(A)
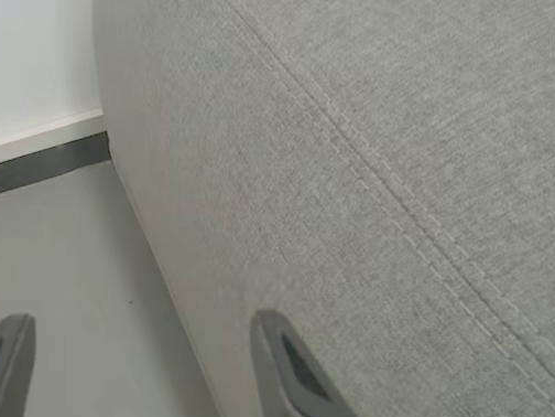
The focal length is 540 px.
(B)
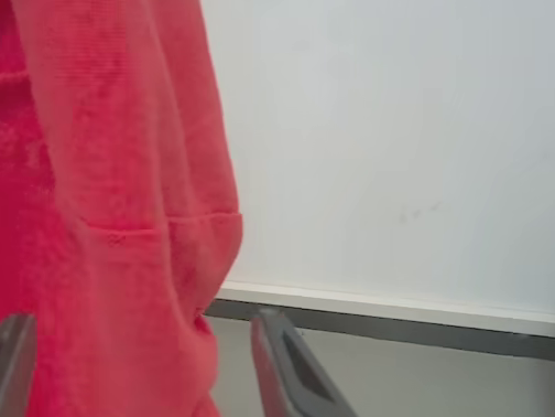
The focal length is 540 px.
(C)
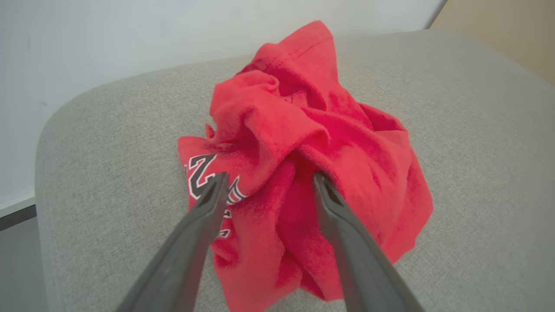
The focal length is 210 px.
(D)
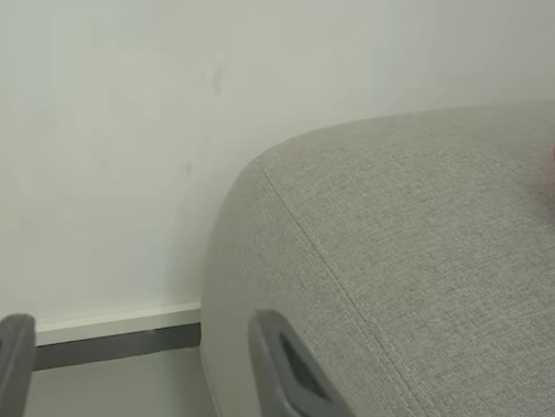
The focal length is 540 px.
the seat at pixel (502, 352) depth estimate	0.247 m
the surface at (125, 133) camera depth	0.532 m
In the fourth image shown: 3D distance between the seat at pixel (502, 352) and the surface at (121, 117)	0.399 m
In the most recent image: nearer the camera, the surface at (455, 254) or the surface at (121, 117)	the surface at (455, 254)
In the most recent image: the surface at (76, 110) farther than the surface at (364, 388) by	0.245 m
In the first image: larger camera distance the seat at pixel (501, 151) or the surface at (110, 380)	the surface at (110, 380)
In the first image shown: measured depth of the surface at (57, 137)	0.592 m
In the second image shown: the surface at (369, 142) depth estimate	0.619 m
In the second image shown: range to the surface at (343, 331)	0.750 m
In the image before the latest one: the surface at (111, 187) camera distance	0.166 m
